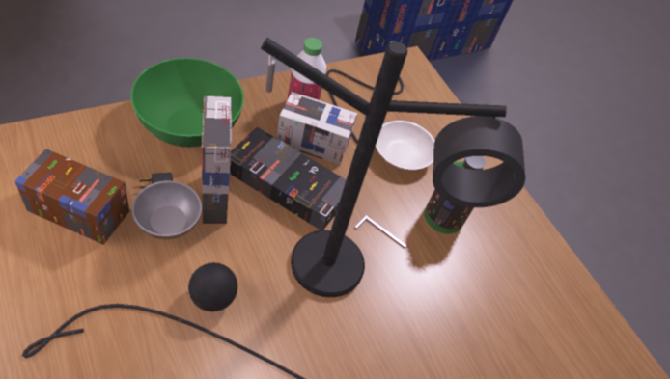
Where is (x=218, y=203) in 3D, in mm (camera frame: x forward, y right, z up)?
(875, -170, -20)

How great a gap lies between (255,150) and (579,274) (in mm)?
564

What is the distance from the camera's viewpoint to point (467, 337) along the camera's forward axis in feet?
2.873

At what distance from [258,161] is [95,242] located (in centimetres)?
27.1

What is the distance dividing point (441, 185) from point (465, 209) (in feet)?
0.955

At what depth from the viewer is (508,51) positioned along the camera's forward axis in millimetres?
2394

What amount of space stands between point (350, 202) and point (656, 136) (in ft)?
6.223

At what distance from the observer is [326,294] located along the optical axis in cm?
86.5

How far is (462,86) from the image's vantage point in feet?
7.277

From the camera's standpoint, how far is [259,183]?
37.41 inches

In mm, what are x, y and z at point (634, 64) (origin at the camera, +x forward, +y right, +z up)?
(2492, 1236, 517)

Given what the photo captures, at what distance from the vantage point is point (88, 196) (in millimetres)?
822

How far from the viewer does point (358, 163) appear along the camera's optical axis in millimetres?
703

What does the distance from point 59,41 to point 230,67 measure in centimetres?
56.5

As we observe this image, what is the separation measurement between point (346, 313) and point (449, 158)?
33.9 centimetres

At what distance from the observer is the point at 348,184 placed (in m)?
0.740

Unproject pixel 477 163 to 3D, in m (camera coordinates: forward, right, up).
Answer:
(0.885, 0.209, 0.038)

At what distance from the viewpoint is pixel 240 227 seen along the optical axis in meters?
0.922
